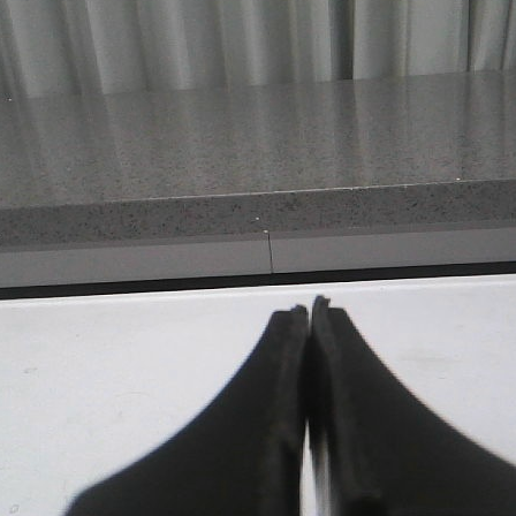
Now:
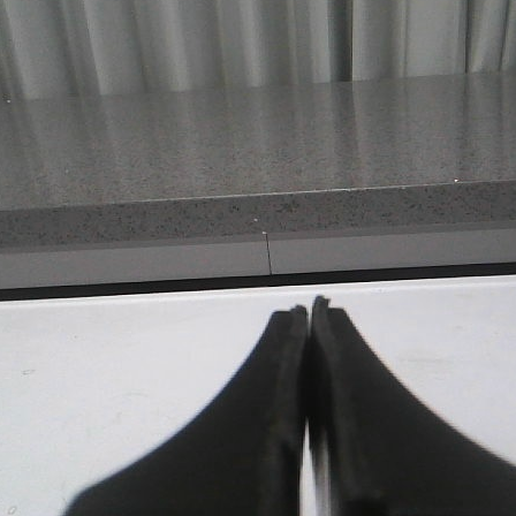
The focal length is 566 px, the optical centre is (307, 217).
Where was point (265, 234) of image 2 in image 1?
[267, 233]
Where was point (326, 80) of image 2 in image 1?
[327, 78]
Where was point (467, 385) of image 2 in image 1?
[469, 384]
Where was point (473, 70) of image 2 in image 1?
[475, 69]
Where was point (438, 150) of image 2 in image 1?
[440, 149]
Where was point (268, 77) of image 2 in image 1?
[270, 76]
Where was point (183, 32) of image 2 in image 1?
[185, 31]
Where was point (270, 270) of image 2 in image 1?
[271, 268]
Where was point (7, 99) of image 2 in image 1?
[9, 98]
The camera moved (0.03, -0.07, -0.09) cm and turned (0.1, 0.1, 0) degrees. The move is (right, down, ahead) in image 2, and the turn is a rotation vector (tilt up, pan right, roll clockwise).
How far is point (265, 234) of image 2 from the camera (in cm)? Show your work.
Match in image 1: (267, 233)
Lens distortion: small
With the camera's turn undone = (267, 233) rotated by (-0.1, -0.1, 0) degrees = (266, 234)
Shift in x = 266 - 265 = 1 px, too small to triangulate
Estimated depth ≈ 52.4 cm
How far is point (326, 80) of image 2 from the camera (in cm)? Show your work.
Match in image 1: (327, 78)
Lens distortion: small
With the camera's turn undone = (327, 78) rotated by (-0.1, -0.1, 0) degrees = (326, 79)
Shift in y = 79 - 80 = -1 px, too small to triangulate
Estimated depth ≈ 104.8 cm
